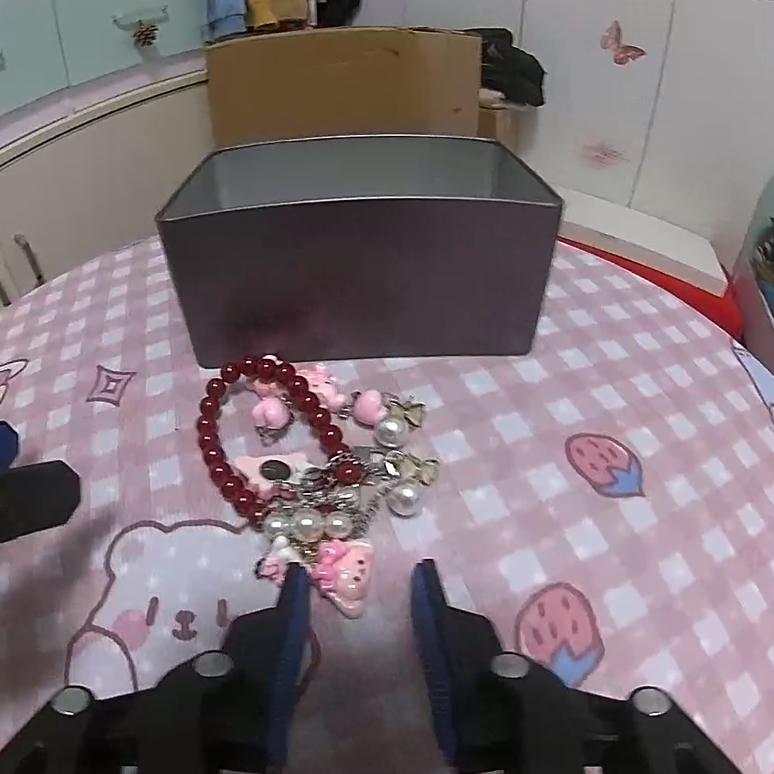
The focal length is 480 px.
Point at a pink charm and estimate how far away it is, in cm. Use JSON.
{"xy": [341, 572], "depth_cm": 12.9}
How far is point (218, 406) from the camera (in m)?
0.17
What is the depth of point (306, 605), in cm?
11.1
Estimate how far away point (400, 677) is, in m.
0.11
